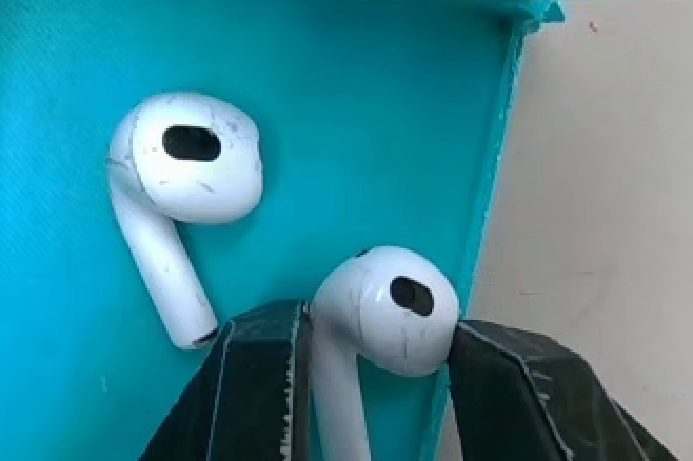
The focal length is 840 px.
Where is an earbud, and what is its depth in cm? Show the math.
Location: (184, 161)
Endpoints: (185, 93), (185, 348)
Span in the image = 348 - 93 = 255 px
Physical span ≈ 3.1 cm
Distance = focal length · physical span / span in the image = 840 · 3.1 / 255 = 10.2 cm
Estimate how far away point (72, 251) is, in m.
0.105
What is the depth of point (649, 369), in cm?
12.0
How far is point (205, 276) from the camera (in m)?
0.107
